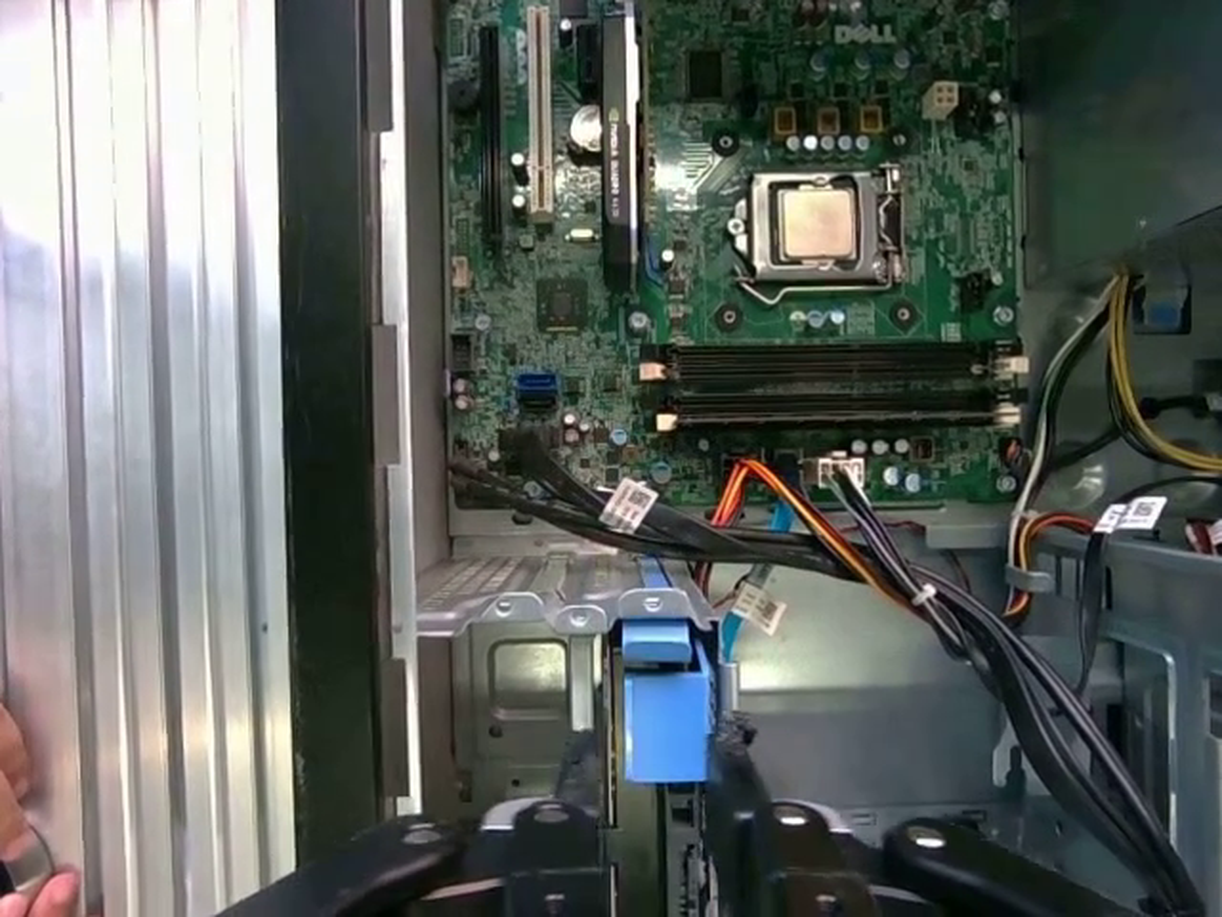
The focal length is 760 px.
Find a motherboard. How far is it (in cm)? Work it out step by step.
Pixel: (732, 224)
Endpoints: (449, 253), (1016, 253)
Span in the image = 1016 - 449 = 567 px
True span ≈ 24.4 cm
Depth = focal length × true span / span in the image = 760 × 24.4 / 567 = 32.7 cm
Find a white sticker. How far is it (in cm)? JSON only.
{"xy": [631, 505], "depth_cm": 25.3}
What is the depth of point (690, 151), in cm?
32.1
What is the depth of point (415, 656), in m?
0.174
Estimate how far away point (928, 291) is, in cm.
32.3
